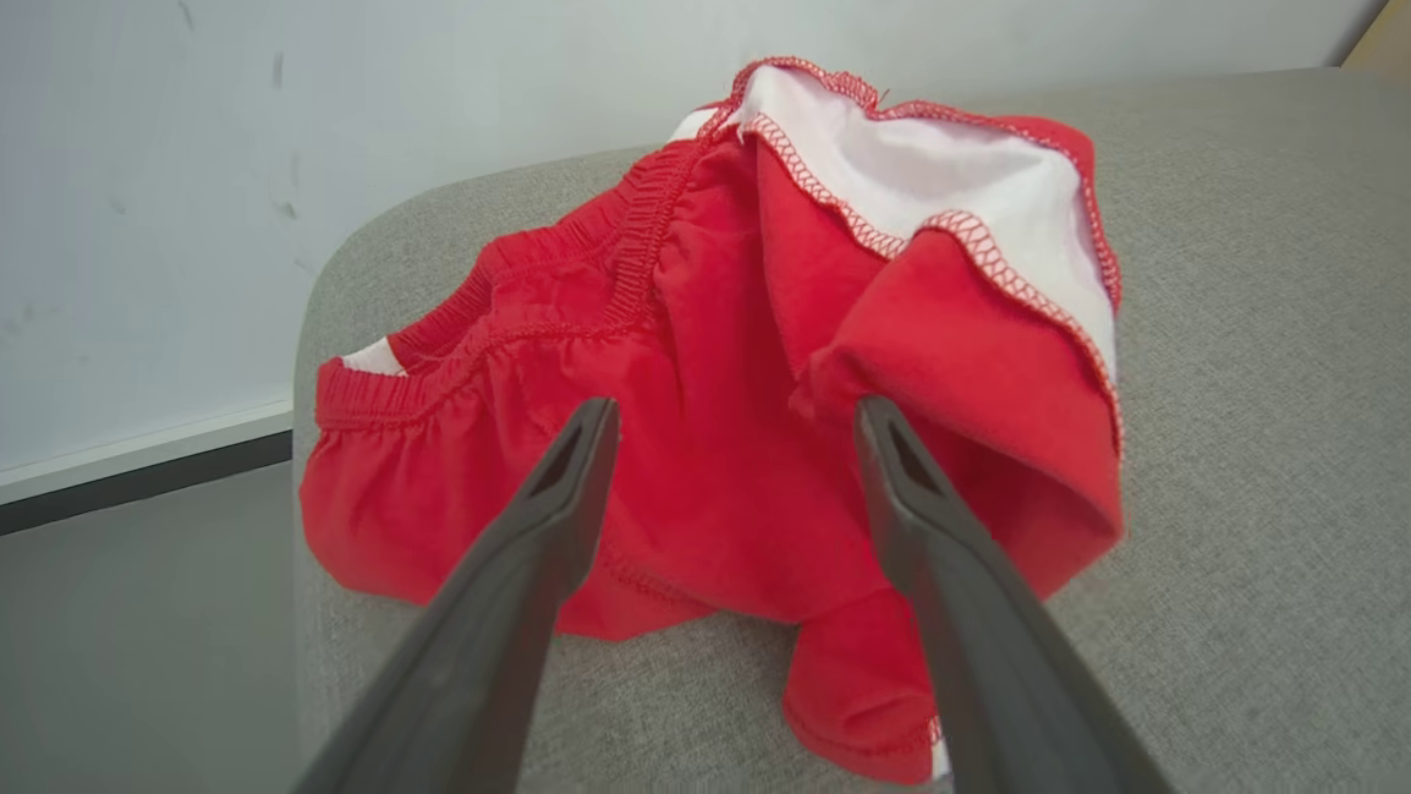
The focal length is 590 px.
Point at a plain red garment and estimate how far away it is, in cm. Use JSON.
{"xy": [734, 280], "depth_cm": 15.2}
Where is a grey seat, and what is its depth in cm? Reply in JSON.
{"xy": [1319, 401], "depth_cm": 18.6}
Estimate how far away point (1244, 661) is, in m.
0.139
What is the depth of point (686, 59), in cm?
40.8
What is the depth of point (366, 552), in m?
0.138
